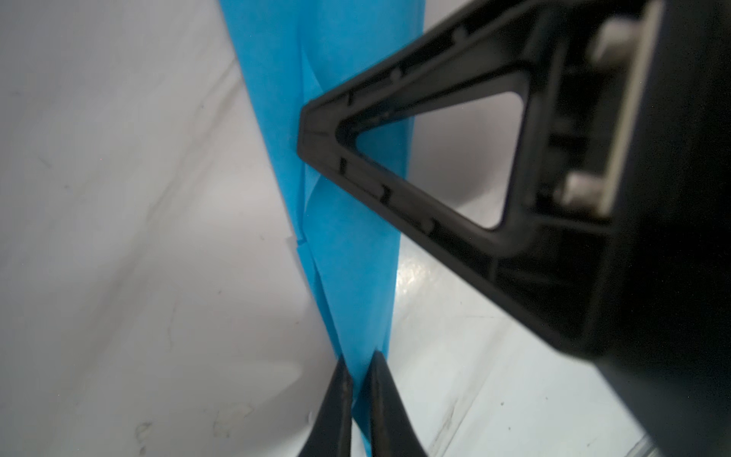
Q: wrist view, fingers at the paper at <356, 268>, up or down?
A: up
Q: gripper pushed 4 cm where it points... still short of the paper at <356, 268>?
A: No
